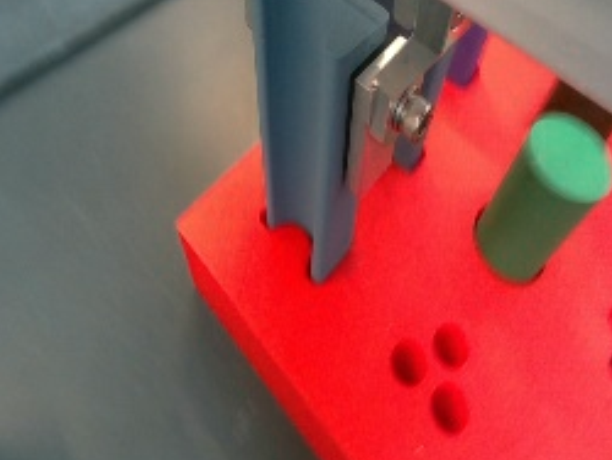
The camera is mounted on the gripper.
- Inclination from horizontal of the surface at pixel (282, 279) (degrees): 0
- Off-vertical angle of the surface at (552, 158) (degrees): 89
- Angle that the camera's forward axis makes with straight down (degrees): 31
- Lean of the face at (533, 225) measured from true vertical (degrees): 1
